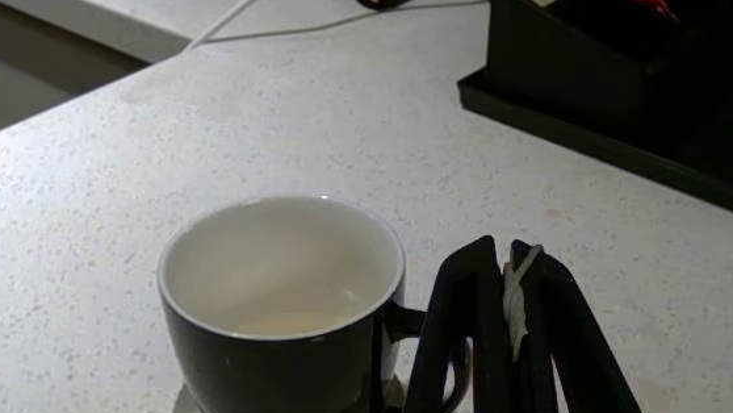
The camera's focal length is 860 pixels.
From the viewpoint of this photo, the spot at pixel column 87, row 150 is 0.584 m away.
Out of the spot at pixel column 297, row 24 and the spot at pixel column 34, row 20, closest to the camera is the spot at pixel column 297, row 24.
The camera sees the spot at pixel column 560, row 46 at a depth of 0.559 m.
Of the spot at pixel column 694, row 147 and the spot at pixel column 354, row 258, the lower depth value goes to the spot at pixel column 354, row 258.
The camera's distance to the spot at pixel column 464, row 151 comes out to 0.579 m.
